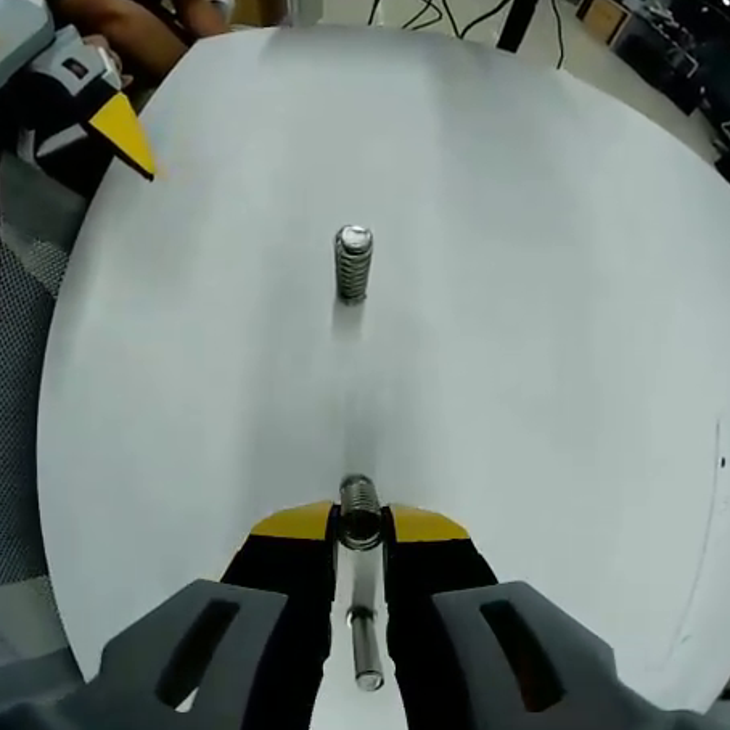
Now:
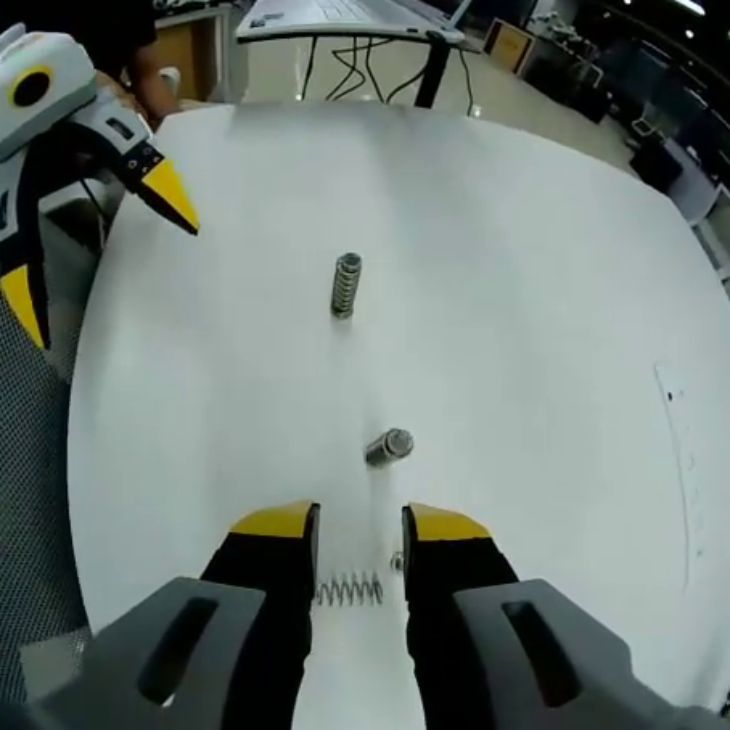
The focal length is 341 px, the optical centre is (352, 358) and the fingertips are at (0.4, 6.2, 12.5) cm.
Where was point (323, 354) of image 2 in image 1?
[325, 342]
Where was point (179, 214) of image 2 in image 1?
[131, 158]
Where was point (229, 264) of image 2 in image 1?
[231, 220]
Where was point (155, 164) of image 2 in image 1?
[105, 102]
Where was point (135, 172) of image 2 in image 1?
[87, 113]
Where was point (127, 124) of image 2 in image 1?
[84, 62]
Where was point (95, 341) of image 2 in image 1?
[75, 298]
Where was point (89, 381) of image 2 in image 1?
[63, 345]
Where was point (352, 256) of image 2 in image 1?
[361, 236]
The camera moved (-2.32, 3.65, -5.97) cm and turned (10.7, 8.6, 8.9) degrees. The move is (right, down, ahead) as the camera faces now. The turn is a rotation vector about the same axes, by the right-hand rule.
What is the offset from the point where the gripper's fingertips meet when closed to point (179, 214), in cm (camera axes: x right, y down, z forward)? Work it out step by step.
Same point in image 1: (131, 158)
Lens distortion: too large to triangulate
Estimated depth ≈ 16.6 cm
Right of the camera ≈ -10.0 cm
Down from the camera ≈ -8.3 cm
Offset = (right, down, depth) − fingertips = (-10.0, -8.3, 16.6) − (0.4, 6.2, 12.5) = (-10.4, -14.5, 4.1) cm
Between the fingers? no
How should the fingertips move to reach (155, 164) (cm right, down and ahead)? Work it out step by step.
Same point in image 1: (105, 102)
Lens distortion: too large to triangulate
Estimated depth ≈ 15.2 cm
Right of the camera ≈ -11.7 cm
Down from the camera ≈ -11.4 cm
Offset = (right, down, depth) − fingertips = (-11.7, -11.4, 15.2) − (0.4, 6.2, 12.5) = (-12.1, -17.6, 2.7) cm
Between the fingers? no
